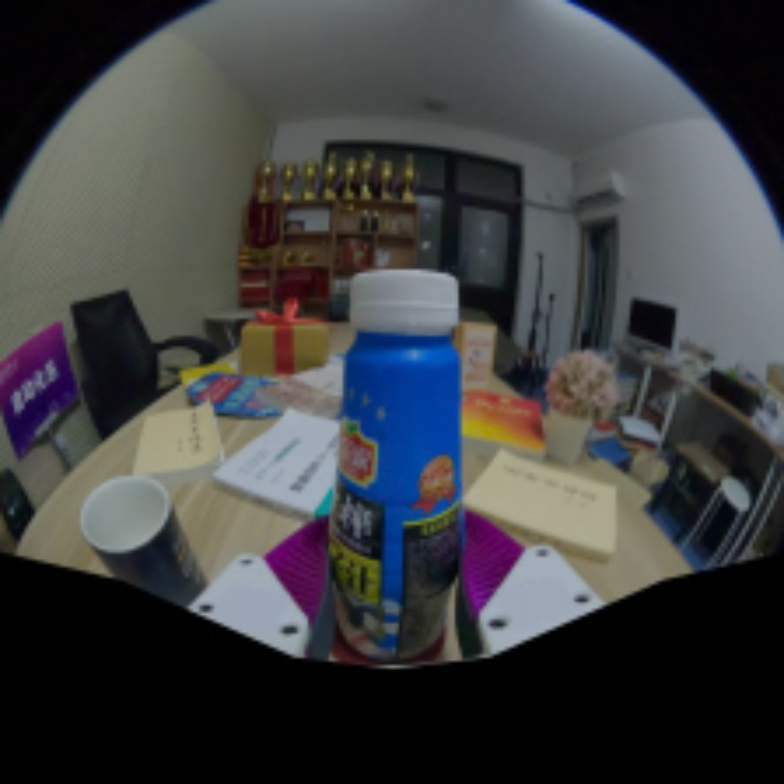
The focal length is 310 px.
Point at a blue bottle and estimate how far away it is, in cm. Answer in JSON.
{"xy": [397, 456], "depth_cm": 8.8}
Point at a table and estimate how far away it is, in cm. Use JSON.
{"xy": [498, 547], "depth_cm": 9.8}
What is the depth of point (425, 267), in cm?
315.0
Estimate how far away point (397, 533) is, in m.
0.090
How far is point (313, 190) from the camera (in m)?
2.596
